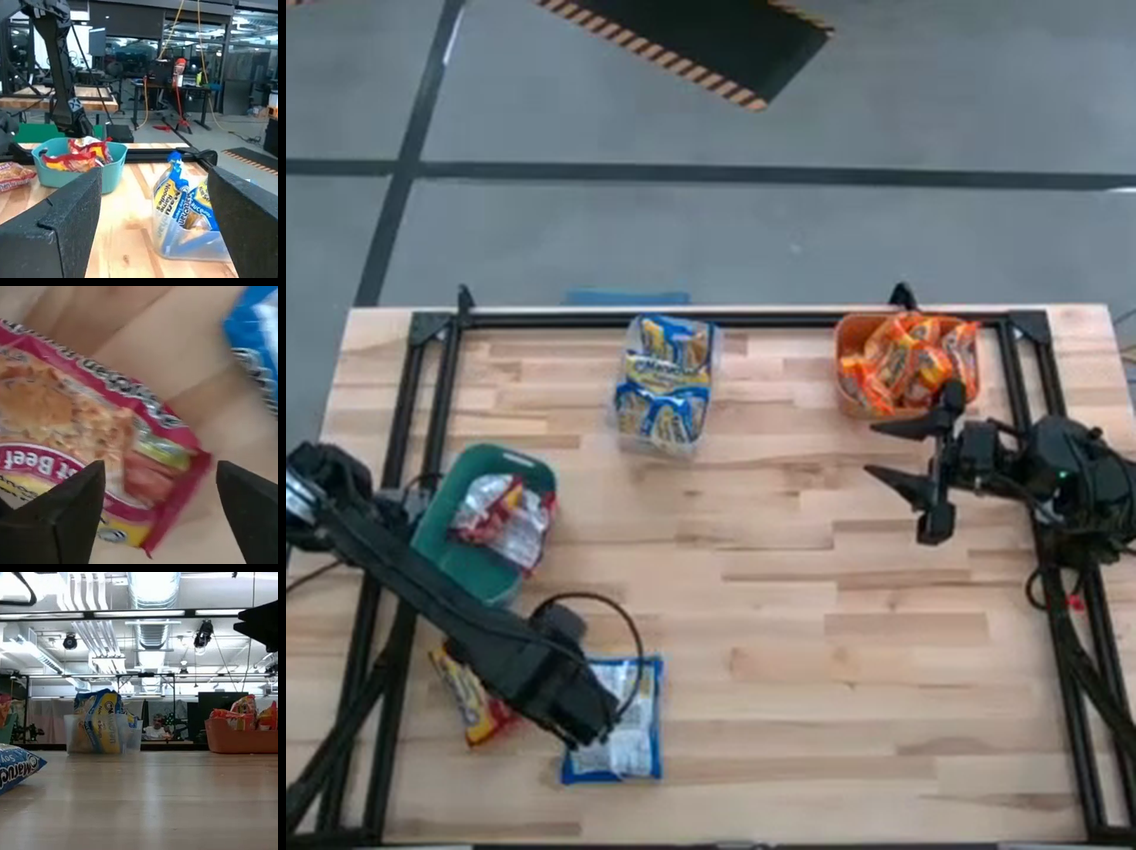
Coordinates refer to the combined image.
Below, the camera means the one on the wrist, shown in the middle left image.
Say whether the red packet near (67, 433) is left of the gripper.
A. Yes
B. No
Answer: A
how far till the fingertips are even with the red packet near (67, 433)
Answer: 11 millimeters
